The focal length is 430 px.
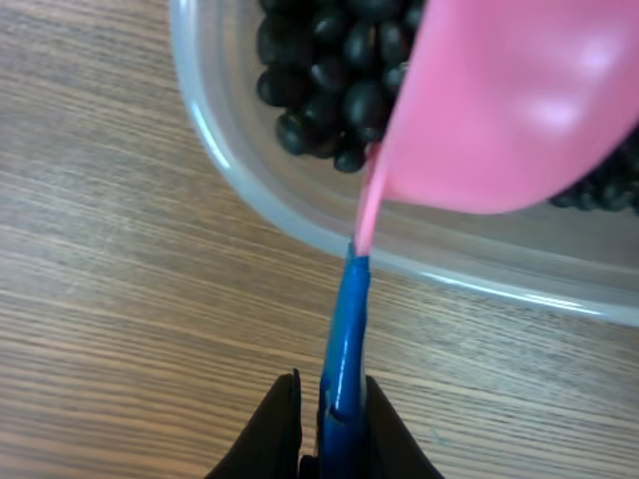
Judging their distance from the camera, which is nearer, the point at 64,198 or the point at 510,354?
the point at 64,198

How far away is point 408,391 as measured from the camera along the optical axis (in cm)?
21.1

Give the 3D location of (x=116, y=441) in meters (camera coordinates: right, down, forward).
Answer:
(-0.114, 0.114, 0.244)

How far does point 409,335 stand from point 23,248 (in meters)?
0.170

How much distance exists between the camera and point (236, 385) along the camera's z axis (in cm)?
21.6

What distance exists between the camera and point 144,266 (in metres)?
0.184

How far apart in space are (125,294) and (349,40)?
148mm

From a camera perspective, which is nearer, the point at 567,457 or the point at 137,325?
the point at 137,325

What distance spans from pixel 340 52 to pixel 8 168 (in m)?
0.139

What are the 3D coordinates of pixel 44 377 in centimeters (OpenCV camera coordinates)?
(-14.0, 7.0, 22.1)

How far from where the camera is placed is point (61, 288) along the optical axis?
0.192 m

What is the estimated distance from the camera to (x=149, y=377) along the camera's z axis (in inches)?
8.54

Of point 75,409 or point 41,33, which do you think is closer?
point 41,33

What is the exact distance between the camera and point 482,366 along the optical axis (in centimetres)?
20.1

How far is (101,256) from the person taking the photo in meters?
0.182

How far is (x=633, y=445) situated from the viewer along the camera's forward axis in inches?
8.73

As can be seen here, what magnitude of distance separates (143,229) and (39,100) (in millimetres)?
57

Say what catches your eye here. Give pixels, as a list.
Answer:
- clear tub [306,200]
